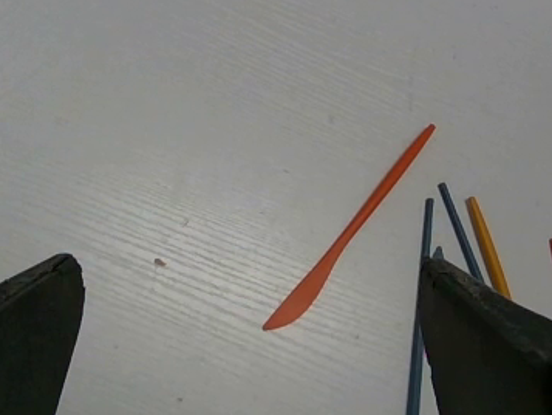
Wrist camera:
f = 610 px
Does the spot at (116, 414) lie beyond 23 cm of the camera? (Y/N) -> Y
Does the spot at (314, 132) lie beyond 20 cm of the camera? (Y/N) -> Y
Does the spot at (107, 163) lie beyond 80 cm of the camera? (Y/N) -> N
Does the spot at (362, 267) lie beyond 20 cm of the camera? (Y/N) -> Y
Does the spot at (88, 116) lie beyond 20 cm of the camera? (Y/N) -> Y
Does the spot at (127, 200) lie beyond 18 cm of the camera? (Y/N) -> Y
